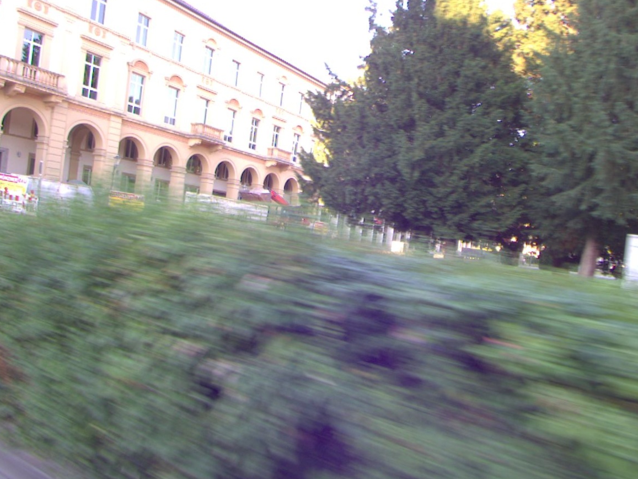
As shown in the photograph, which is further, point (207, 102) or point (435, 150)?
point (207, 102)

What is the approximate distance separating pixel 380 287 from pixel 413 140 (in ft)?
61.6

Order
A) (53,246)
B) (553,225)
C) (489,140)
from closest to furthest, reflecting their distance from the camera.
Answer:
(53,246)
(553,225)
(489,140)

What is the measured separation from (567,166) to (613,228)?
3.39 metres

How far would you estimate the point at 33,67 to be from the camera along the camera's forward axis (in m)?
31.5

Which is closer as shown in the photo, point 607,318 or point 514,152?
point 607,318

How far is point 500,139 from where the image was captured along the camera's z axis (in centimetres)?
2008

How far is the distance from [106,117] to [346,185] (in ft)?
77.6

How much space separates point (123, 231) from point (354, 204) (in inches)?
656

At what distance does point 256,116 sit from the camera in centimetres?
5000

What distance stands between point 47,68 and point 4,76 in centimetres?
357

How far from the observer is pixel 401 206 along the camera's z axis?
19.3m

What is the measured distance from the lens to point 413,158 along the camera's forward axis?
57.4 ft

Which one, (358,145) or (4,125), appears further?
(4,125)

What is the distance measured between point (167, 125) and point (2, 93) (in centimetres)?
1228

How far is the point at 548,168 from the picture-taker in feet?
52.3

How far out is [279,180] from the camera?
53816 mm

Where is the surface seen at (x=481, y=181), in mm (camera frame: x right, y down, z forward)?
(5973, -2066, 19725)

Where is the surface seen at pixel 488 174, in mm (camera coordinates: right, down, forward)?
(5857, -2154, 18472)

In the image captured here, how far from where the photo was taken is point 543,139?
16236 mm

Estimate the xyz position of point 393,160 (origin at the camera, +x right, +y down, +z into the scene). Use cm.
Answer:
(268, -271, 1927)

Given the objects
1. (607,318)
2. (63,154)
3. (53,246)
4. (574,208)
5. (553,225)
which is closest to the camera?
(607,318)

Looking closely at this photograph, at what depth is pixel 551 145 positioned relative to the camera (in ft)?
51.3
